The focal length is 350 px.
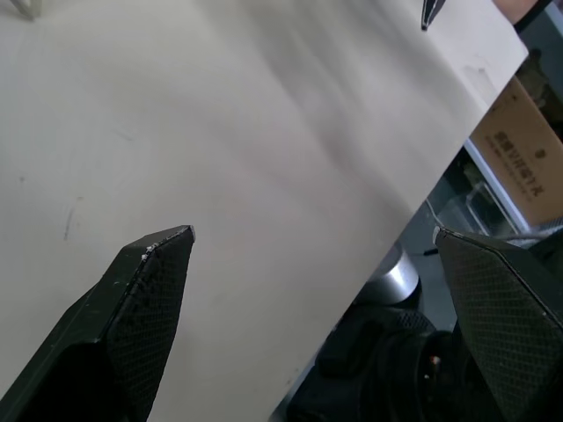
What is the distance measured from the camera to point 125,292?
6.3cm

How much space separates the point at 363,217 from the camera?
215mm

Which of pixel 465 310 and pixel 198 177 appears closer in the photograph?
pixel 465 310

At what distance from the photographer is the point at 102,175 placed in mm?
139

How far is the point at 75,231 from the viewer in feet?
0.415

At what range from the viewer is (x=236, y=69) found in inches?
8.02

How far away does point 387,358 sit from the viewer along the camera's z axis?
0.912ft

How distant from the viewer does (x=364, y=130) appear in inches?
9.86

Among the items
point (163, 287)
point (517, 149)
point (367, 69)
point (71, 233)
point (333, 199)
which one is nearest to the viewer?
point (163, 287)

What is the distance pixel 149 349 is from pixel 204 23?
19.6cm

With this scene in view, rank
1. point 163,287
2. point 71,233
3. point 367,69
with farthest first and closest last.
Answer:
point 367,69 → point 71,233 → point 163,287

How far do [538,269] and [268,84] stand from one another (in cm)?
18.1

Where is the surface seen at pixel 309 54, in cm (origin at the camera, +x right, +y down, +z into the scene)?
(1.9, -11.4, 24.9)

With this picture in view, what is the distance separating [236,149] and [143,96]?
1.99 inches

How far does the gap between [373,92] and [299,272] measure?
0.574ft

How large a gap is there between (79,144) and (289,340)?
12.3 cm

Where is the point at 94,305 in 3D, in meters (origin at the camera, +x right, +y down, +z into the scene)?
(-0.034, 0.017, 0.061)

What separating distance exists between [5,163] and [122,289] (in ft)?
0.318

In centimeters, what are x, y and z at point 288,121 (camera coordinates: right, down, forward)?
(0.4, -5.5, 21.1)

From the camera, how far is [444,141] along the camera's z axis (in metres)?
0.317

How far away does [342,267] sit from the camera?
0.625 feet

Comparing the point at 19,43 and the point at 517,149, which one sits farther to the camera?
the point at 517,149
